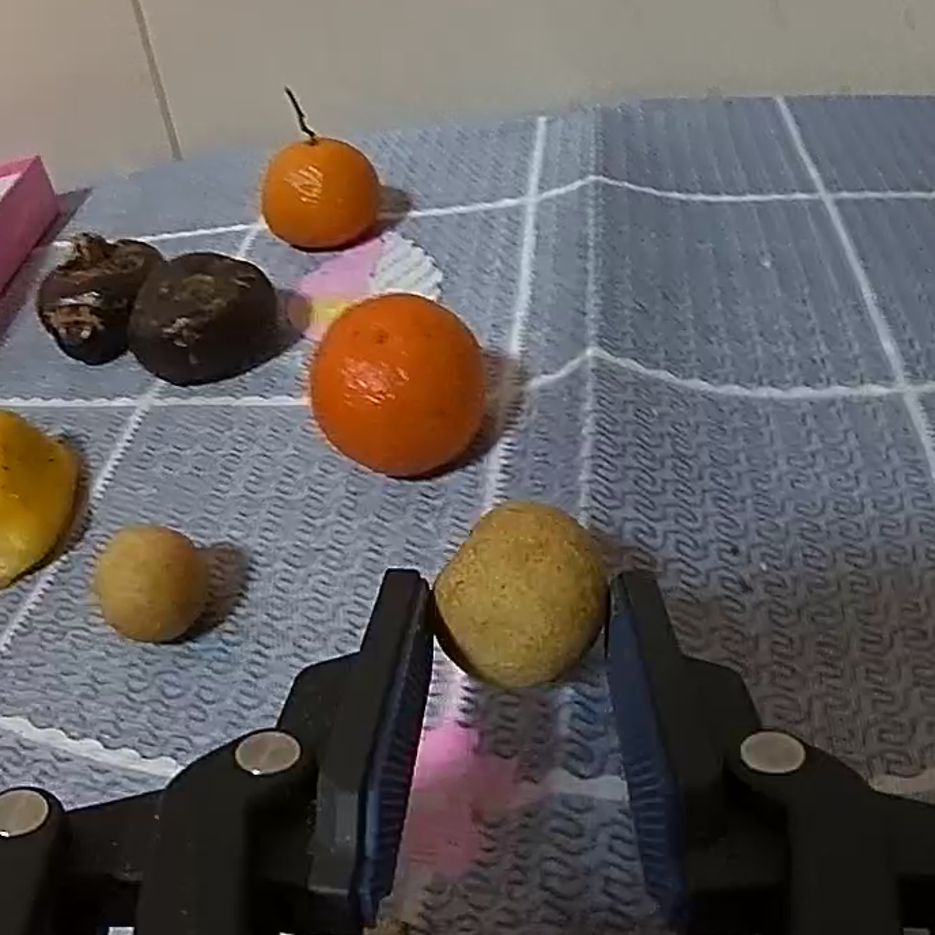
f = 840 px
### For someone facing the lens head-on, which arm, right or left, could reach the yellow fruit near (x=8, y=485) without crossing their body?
right

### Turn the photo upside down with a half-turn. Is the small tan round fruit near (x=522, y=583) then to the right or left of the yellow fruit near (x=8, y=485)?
left

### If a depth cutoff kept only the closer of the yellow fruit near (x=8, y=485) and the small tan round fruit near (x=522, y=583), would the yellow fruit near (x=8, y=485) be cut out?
yes

